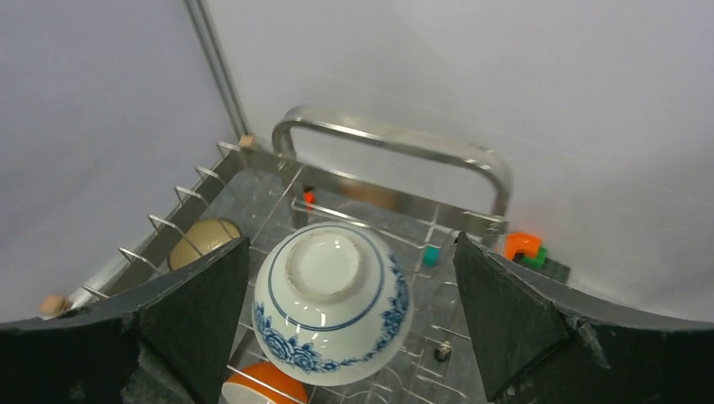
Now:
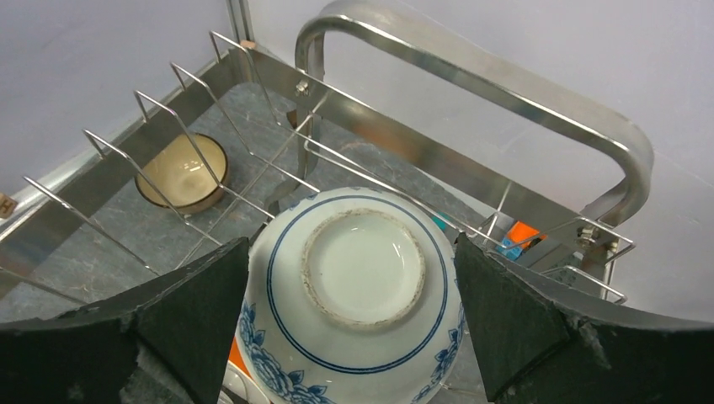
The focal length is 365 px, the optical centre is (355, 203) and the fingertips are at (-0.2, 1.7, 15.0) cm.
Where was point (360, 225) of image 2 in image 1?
[320, 241]
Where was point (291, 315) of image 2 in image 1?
[284, 304]
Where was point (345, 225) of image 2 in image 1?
[311, 242]
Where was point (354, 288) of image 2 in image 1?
[320, 280]
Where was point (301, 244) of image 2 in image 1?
[284, 258]
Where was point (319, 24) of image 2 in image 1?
[285, 124]
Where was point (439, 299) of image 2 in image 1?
[377, 277]
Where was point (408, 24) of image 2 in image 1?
[336, 115]
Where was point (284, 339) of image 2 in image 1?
[282, 318]
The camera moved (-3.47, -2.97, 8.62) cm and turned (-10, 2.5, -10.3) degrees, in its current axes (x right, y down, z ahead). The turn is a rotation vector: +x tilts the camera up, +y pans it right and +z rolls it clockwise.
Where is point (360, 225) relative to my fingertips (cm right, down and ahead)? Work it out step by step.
In image 1: (320, 241)
Lens distortion: small
Without the rotation = (320, 241) rotated by (10, -2.5, 10.3) degrees = (303, 169)
Parallax in x = 303 - 360 = -57 px
Pixels from centre = 303 - 355 = -52 px
Depth = (focal length * move right - pixels from centre * move ahead) / parallax = (365 * (-3.47) - (-52) * 8.62) / (-57) = (-1266.55 - (-448.24)) / (-57) = -818.31 / (-57) = 14.4 cm
Right of the camera = (x - centre x) * depth / focal length = (360 - 355) * 14.4 / 365 = 0.2 cm
Down from the camera = (y - centre y) * depth / focal length = (225 - 203) * 14.4 / 365 = 0.9 cm
From the fingertips = (right, down, depth) - fingertips = (0.2, 0.9, 14.4) - (-0.2, 1.7, 15.0) = (0.4, -0.8, -0.6) cm
Is that point where the fingertips would close? yes
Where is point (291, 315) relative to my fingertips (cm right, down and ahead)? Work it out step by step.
In image 1: (284, 304)
Lens distortion: small
Without the rotation = (284, 304) rotated by (10, -2.5, 10.3) degrees = (259, 224)
Parallax in y = 224 - 315 = -91 px
Pixels from centre = 224 - 203 = 21 px
Depth = (focal length * move down - pixels from centre * move ahead) / parallax = (365 * (-2.97) - 21 * 8.62) / (-91) = (-1084.05 - 181.02) / (-91) = -1265.07 / (-91) = 13.9 cm
Right of the camera = (x - centre x) * depth / focal length = (291 - 355) * 13.9 / 365 = -2.4 cm
Down from the camera = (y - centre y) * depth / focal length = (315 - 203) * 13.9 / 365 = 4.3 cm
From the fingertips = (right, down, depth) - fingertips = (-2.4, 4.3, 13.9) - (-0.2, 1.7, 15.0) = (-2.2, 2.6, -1.1) cm
Is that point where the fingertips would close? maybe
